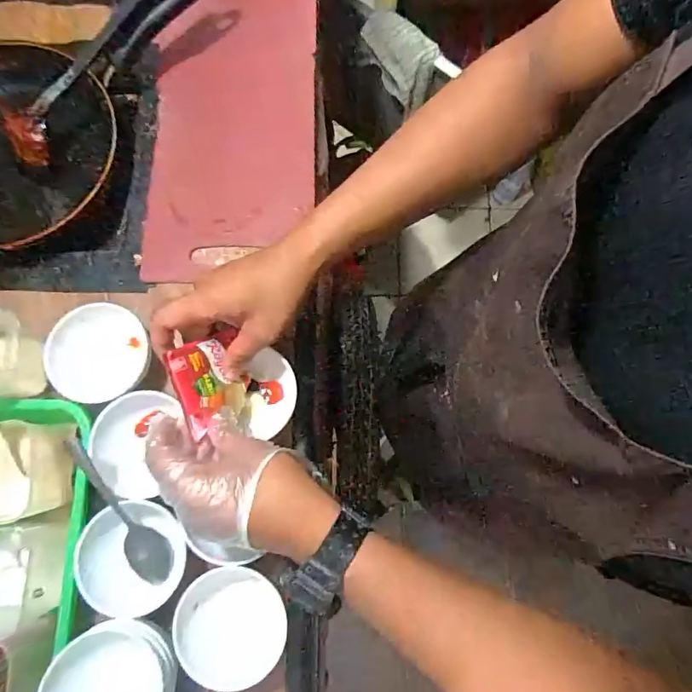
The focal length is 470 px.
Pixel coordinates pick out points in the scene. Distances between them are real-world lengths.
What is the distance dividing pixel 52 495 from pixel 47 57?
1.568ft

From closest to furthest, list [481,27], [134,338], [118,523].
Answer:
[118,523], [134,338], [481,27]

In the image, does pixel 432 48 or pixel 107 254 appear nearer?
pixel 107 254

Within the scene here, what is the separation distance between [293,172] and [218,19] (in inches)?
8.00

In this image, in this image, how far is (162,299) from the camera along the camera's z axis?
50.5cm

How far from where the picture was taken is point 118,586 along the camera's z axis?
16.17 inches

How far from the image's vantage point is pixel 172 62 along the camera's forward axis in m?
0.554

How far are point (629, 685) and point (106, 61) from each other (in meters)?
0.689

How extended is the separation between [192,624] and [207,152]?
48.4cm

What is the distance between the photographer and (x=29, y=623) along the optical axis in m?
0.408

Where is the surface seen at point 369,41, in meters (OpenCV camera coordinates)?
(0.041, -0.530, 0.823)

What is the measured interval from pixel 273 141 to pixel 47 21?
1.015ft

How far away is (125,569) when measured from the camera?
16.56 inches

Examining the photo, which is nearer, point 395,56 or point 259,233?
point 259,233

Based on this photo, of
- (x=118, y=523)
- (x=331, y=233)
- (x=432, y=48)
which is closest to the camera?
(x=331, y=233)

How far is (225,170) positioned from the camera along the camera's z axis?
1.781 feet

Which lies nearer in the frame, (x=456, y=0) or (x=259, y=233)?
(x=259, y=233)

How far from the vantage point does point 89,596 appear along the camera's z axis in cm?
40.1

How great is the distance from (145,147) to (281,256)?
272 mm

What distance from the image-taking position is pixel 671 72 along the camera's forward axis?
0.602 ft

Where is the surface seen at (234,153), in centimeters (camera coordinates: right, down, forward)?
(-13.0, -22.5, 55.3)

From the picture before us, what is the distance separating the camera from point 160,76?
53.9 cm

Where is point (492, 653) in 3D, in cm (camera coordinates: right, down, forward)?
(9.7, 20.5, 31.5)
